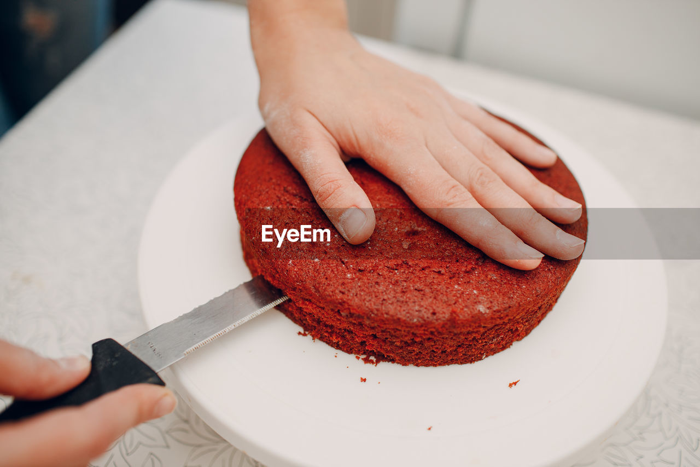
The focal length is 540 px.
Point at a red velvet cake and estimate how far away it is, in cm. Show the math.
Location: (390, 270)
Endpoints: (239, 222), (544, 315)
Size in pixels = sqrt((544 - 239)^2 + (315 - 222)^2) = 319 px
Real size ≈ 15.5 cm
Distance from the camera = focal length * real size / size in pixels = 540 * 15.5 / 319 = 26.2 cm
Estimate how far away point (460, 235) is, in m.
0.274
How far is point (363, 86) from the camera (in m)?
0.318
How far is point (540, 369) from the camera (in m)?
0.267
